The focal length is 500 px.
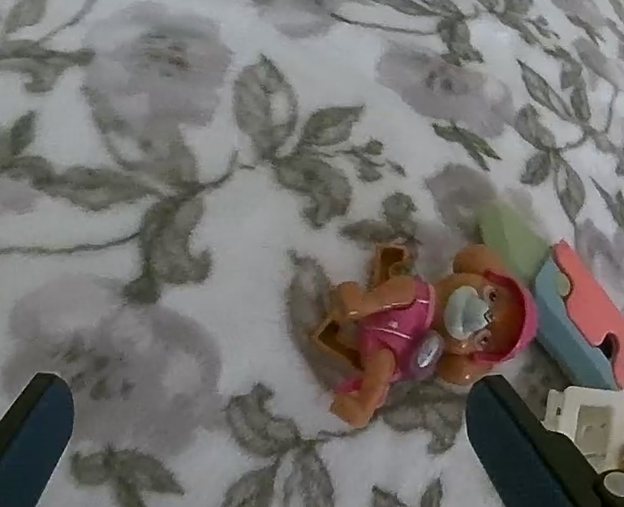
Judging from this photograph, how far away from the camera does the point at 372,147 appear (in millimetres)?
206

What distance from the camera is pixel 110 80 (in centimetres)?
18.2

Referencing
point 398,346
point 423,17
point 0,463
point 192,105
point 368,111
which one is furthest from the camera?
point 423,17

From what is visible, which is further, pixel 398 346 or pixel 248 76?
pixel 248 76

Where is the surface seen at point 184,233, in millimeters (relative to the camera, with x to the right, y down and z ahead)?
(-44, -7, 171)

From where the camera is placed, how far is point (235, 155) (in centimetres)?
18.6

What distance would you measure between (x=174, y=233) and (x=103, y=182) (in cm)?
3.3

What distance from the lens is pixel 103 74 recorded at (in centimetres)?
18.2

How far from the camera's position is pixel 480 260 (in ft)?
0.56

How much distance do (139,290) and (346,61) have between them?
0.13 metres

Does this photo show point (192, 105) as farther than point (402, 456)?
Yes

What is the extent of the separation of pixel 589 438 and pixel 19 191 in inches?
9.31

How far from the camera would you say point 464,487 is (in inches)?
6.69

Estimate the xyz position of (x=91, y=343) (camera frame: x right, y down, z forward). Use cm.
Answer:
(-7.1, 3.0, 14.9)

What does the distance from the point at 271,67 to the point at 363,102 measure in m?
0.04

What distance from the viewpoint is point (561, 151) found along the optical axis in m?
0.24

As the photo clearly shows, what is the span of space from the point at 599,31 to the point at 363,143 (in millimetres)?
257

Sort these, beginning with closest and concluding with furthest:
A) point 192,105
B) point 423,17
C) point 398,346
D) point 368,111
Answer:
point 398,346, point 192,105, point 368,111, point 423,17

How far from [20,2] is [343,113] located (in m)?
0.16

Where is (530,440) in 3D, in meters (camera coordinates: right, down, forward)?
(0.043, 0.036, 0.086)

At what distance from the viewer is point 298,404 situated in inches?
6.43

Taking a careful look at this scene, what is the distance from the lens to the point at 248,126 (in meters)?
0.19

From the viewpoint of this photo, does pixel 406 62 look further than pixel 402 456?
Yes
